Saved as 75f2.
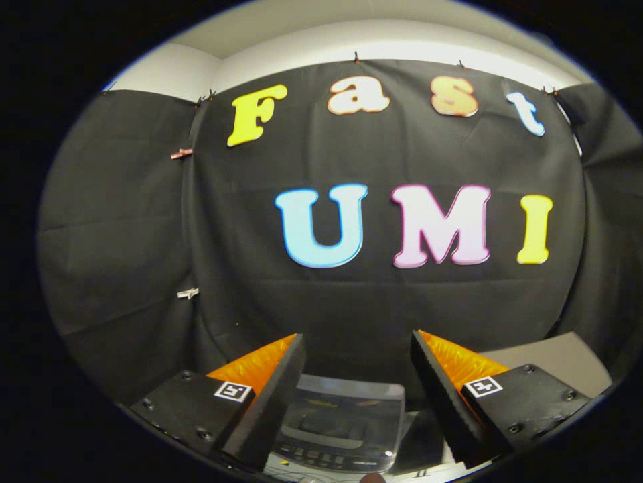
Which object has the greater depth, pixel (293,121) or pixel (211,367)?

Pixel (211,367)

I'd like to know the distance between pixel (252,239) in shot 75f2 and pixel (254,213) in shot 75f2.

111 millimeters

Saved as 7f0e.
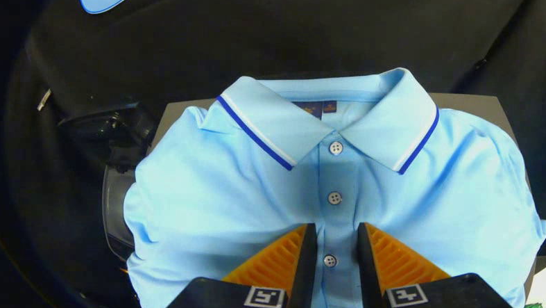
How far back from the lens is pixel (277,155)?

164 millimeters

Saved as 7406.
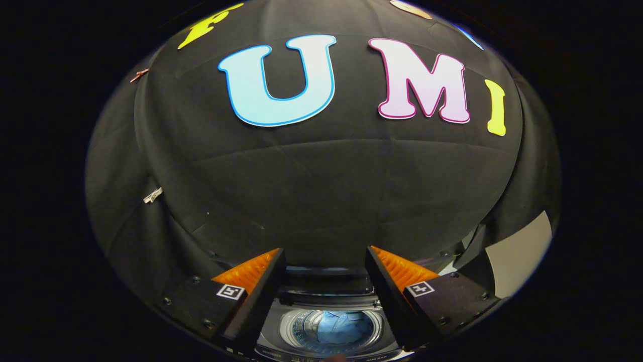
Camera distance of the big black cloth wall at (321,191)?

503 millimeters

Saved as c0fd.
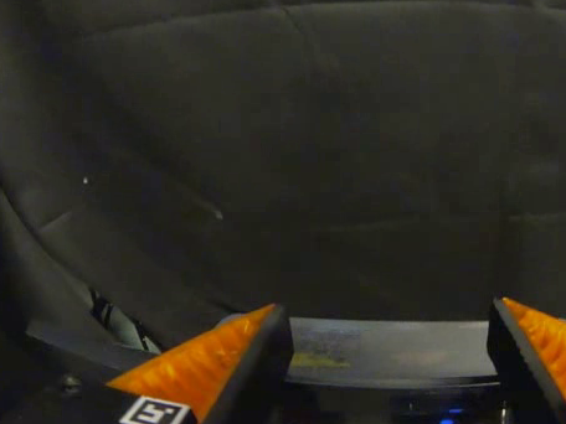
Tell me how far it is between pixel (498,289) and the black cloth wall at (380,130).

432 millimeters

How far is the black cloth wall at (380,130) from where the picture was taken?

503 millimeters

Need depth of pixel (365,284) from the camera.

702 millimeters

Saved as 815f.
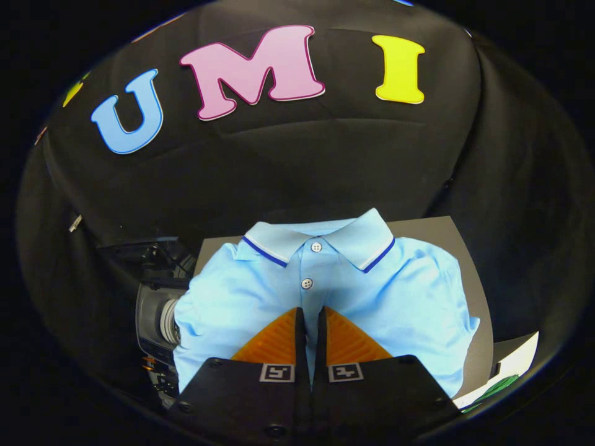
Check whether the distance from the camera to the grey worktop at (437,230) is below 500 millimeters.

Yes

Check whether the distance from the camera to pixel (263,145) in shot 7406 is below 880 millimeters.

Yes

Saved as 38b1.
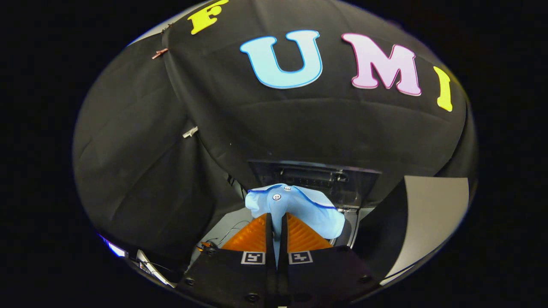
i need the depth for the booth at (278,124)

641 millimeters

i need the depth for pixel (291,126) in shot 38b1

635 millimeters

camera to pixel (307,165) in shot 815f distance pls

607 millimeters

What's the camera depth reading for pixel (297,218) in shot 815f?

789 millimeters

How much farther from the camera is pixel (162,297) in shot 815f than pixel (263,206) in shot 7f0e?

372 millimeters

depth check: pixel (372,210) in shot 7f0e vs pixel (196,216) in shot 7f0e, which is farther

Pixel (196,216) in shot 7f0e

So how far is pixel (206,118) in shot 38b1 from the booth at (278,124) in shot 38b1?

415 millimeters

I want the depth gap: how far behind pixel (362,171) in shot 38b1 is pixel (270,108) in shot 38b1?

300 millimeters

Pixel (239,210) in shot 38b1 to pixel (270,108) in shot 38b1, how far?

1122 millimeters

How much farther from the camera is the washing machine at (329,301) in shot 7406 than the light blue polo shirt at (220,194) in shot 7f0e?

116 millimeters

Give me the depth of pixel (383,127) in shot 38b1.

489 millimeters

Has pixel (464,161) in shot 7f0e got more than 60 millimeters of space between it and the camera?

Yes

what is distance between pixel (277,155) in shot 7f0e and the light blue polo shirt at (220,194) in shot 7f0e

53 millimeters

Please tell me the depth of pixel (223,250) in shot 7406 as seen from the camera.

706 millimeters

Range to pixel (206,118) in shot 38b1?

687 millimeters

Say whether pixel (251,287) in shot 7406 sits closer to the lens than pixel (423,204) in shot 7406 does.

Yes

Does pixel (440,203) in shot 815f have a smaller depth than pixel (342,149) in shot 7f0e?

No

